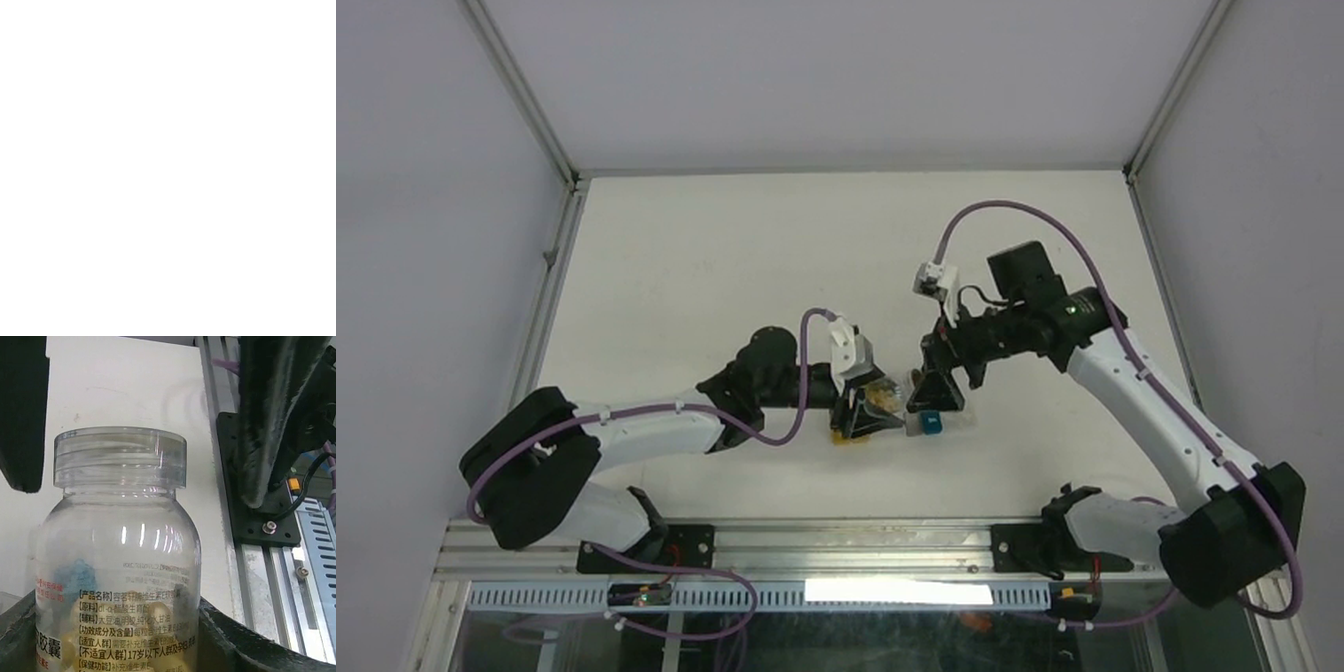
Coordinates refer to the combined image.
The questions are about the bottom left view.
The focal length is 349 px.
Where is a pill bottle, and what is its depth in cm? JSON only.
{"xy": [119, 532], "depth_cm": 8.9}
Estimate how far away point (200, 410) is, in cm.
45.2
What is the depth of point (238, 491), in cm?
37.6
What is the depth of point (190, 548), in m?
0.095
